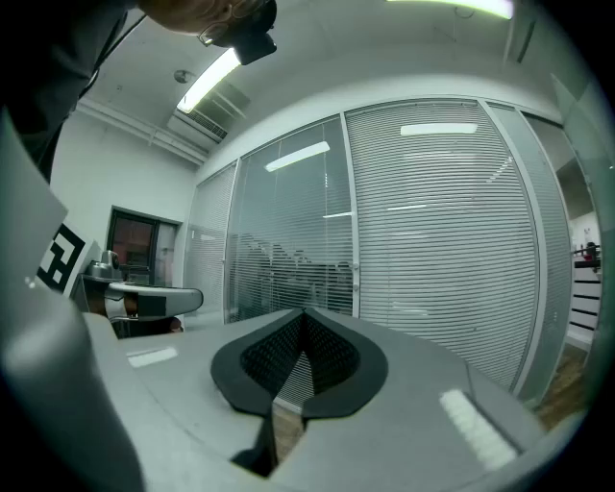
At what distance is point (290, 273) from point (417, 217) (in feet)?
2.41

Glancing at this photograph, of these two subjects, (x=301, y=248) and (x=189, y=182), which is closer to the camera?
(x=301, y=248)

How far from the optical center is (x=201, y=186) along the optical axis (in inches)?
64.14

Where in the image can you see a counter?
[155,301]

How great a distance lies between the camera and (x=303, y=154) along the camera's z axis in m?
0.92

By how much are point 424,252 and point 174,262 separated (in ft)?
9.80

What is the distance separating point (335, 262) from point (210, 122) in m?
2.48

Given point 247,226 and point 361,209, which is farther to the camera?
point 247,226

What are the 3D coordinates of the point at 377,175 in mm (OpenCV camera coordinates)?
(360, -360, 681)

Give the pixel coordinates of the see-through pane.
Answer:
(289, 251)

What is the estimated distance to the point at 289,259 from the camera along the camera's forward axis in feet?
2.85

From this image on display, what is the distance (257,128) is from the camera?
48.02 inches

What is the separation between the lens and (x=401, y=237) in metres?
0.60

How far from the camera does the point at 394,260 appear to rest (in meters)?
0.60

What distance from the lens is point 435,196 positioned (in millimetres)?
530

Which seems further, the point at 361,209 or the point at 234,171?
the point at 234,171

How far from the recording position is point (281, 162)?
1005 millimetres

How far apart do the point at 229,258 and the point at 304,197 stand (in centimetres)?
80.5

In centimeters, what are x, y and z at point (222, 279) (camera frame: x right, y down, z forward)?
(-72.0, 29.7, 109.3)

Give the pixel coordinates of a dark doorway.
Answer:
(135, 251)

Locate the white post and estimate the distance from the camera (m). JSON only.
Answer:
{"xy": [355, 222], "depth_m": 0.695}
